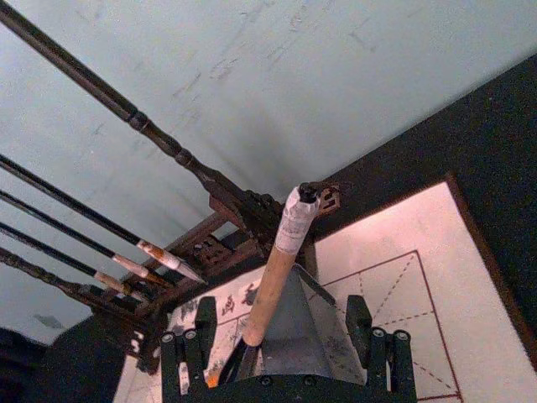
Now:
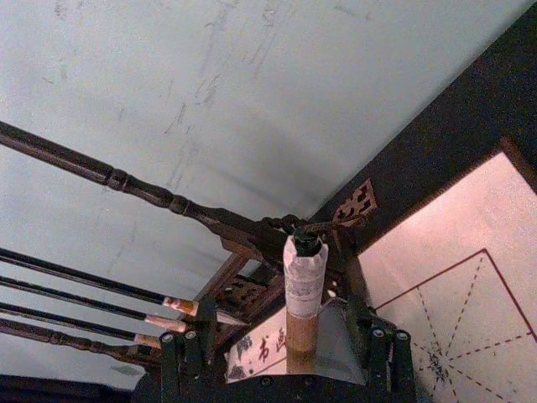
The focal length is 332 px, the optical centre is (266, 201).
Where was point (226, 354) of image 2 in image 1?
[168, 314]
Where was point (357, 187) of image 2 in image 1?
[325, 188]
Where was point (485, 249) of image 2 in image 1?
[416, 250]
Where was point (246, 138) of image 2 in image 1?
[243, 120]
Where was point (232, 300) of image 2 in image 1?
[198, 257]
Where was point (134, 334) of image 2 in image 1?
[95, 271]
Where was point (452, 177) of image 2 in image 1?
[405, 194]
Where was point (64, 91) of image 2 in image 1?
[91, 28]
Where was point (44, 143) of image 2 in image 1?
[85, 70]
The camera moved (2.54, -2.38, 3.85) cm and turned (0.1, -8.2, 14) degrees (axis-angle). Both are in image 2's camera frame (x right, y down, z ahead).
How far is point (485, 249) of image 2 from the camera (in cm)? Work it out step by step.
In image 1: (416, 250)
Lens distortion: small
With the camera's turn undone = (416, 250) rotated by (-0.1, 8.2, -14) degrees = (486, 208)
Disparity in y = 208 - 249 = -41 px
Pixels from centre = 208 - 201 = 7 px
Depth = (focal length * move down - pixels from centre * move ahead) / disparity = (332 * (-2.38) - 7 * 3.85) / (-41) = (-790.16 - 26.95) / (-41) = -817.11 / (-41) = 19.9 cm
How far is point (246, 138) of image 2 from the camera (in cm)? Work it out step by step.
In image 1: (243, 120)
Lens distortion: small
With the camera's turn undone = (243, 120) rotated by (-0.1, 8.2, -14) degrees = (271, 123)
Disparity in x = 271 - 246 = 25 px
Pixels from centre = 271 - 266 = 5 px
Depth = (focal length * move right - pixels from centre * move ahead) / disparity = (332 * 2.54 - 5 * 3.85) / 25 = (843.28 - 19.25) / 25 = 824.03 / 25 = 33.0 cm
